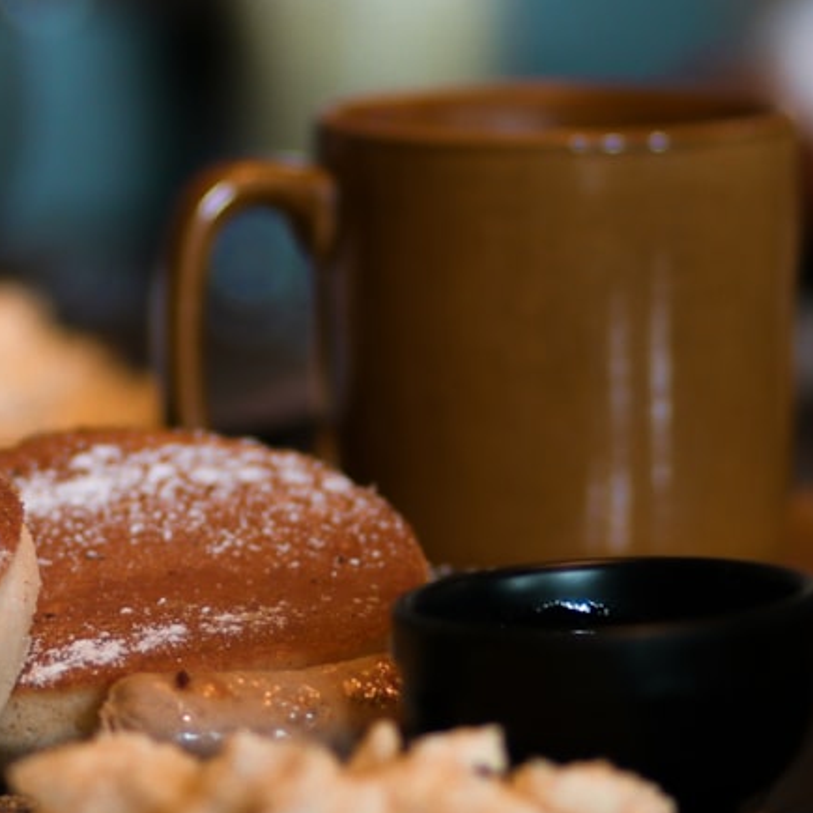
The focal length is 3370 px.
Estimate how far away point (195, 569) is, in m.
0.579
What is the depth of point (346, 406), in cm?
68.7
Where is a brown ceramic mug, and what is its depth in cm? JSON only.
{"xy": [539, 313], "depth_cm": 65.4}
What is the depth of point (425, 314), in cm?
66.4
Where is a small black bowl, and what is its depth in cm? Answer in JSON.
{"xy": [625, 666], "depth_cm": 50.5}
